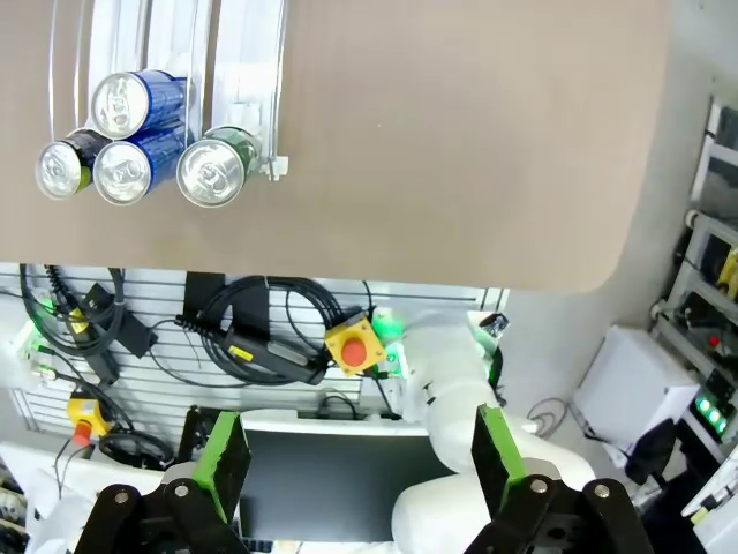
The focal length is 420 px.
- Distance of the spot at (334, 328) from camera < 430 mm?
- No.
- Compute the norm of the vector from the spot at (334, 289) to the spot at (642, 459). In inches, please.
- 61.3 in.
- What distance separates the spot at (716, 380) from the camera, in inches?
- 49.6 in.
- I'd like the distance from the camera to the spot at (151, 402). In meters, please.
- 0.736 m.
